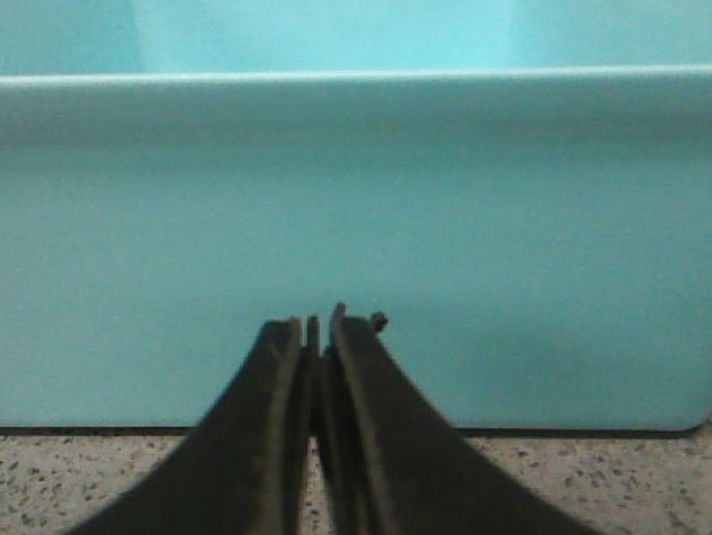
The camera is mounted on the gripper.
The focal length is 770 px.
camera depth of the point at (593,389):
20.0 cm
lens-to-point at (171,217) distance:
16.8 cm
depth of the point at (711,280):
18.0 cm
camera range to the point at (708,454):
20.6 cm
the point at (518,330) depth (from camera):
18.8 cm
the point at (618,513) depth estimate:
19.0 cm
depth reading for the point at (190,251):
17.4 cm
